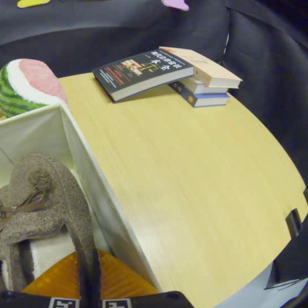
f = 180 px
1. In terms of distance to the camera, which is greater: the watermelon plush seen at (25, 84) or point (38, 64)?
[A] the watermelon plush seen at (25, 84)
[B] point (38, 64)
B
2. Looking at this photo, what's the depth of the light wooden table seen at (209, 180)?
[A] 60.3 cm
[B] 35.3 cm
B
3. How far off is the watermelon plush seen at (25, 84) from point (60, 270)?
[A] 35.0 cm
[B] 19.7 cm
A
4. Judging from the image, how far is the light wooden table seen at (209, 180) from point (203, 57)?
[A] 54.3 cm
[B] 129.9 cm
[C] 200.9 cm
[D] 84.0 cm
A
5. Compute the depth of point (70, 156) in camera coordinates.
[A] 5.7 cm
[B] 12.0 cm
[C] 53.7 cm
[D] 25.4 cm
D
